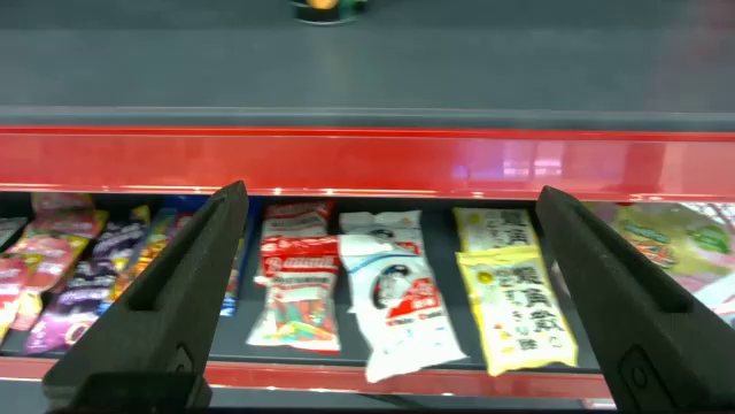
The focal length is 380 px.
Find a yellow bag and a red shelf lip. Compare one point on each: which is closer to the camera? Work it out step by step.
Yellow bag: pixel (526, 337), depth ≈ 43.8 cm
Red shelf lip: pixel (609, 166), depth ≈ 19.1 cm
Comparison: 19.1 < 43.8
Closer: red shelf lip
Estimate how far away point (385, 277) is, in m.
0.452
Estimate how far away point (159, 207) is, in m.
0.572
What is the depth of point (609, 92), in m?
0.198
